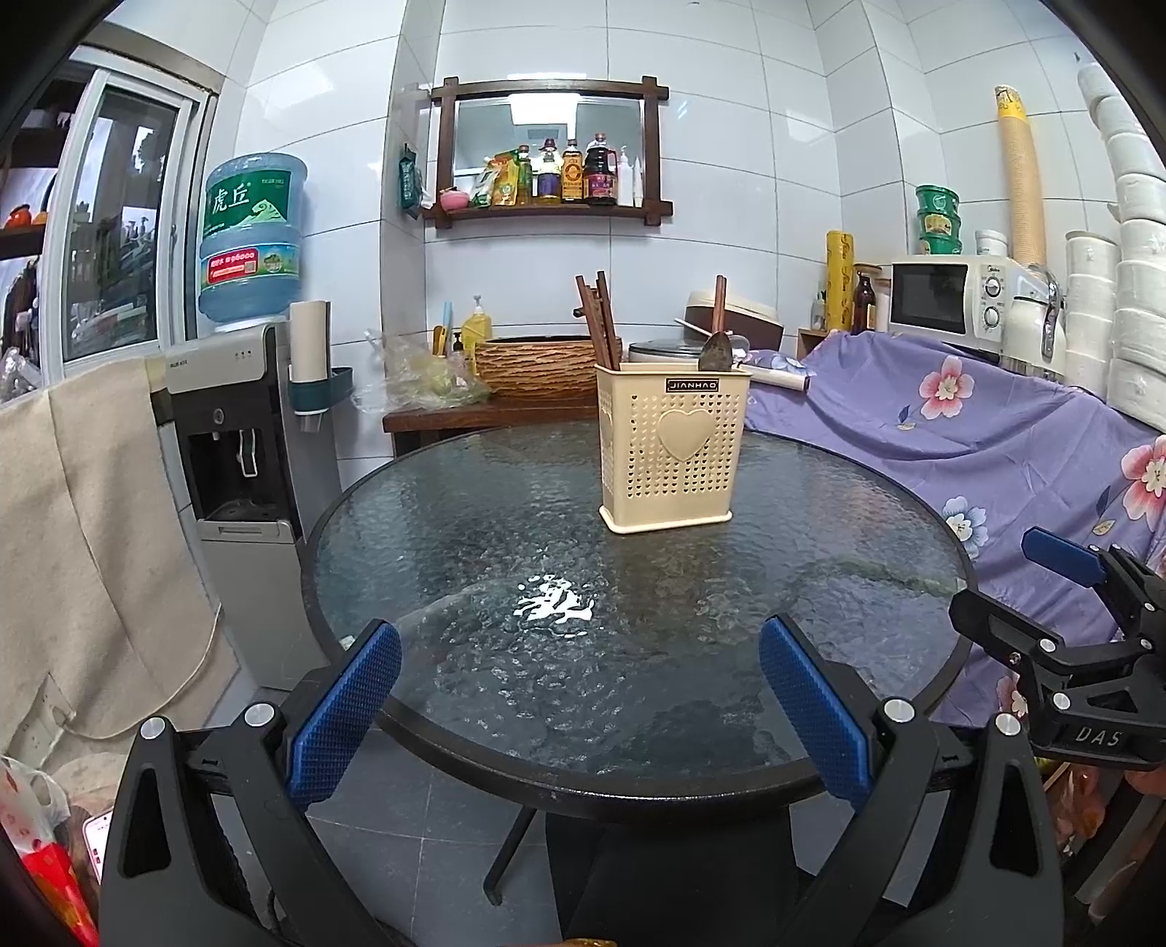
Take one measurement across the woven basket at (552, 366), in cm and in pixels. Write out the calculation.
True size ≈ 14.3 cm
Opposite edges: (534, 337), (536, 398)
Size in pixels = √((536 − 534)² + (398 − 337)²) = 61 px
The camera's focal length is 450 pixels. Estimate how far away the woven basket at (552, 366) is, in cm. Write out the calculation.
Depth = focal length × true size / size in pixels = 450 × 14.3 / 61 = 105.5 cm
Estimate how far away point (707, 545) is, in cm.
41.5
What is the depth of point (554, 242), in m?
1.263
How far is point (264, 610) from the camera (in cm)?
87.1
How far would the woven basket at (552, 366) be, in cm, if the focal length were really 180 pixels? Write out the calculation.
Depth = focal length × true size / size in pixels = 180 × 14.3 / 61 = 42.2 cm
